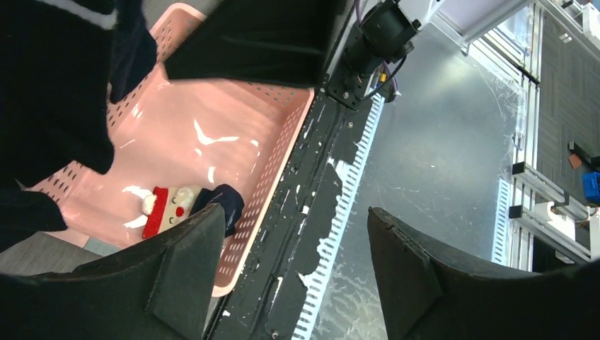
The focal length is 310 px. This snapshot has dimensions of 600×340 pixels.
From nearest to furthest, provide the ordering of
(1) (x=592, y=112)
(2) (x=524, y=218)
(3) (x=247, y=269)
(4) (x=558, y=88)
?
1. (3) (x=247, y=269)
2. (2) (x=524, y=218)
3. (4) (x=558, y=88)
4. (1) (x=592, y=112)

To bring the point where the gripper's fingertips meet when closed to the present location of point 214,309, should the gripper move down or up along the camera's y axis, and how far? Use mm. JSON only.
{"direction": "down", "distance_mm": 153}

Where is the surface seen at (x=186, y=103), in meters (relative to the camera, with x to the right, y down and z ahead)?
(-0.159, -0.095, 0.427)

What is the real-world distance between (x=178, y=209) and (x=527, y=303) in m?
0.375

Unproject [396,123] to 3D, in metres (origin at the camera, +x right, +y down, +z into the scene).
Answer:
(0.187, -0.094, 0.590)

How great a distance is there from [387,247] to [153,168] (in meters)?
0.352

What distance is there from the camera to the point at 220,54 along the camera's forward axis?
14.2 centimetres

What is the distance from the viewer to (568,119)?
2832 mm

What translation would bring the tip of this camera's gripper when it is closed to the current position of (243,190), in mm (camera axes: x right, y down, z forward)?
(-76, 9, 279)

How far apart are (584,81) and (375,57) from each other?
4005mm

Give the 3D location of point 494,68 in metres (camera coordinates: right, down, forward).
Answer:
(0.513, -0.272, 0.795)

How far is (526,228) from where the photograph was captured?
26.71 inches

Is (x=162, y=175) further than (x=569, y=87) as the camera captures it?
No

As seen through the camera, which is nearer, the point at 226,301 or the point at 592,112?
the point at 226,301

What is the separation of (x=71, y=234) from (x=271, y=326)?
0.845 ft

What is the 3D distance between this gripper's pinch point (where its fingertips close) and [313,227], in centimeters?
31.9

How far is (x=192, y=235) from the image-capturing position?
10.4cm

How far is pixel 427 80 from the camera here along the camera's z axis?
0.664 meters

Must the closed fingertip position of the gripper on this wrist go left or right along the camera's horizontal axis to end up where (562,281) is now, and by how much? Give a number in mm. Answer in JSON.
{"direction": "right", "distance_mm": 39}

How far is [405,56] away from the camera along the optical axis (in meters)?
0.469

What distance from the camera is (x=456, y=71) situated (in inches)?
28.25

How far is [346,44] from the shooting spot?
1.868 ft

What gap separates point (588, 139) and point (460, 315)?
3.958 meters

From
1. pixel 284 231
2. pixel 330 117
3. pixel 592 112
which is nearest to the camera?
pixel 284 231

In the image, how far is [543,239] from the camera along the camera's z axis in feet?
2.312

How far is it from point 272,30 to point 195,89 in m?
0.332

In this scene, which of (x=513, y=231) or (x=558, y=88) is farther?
(x=558, y=88)
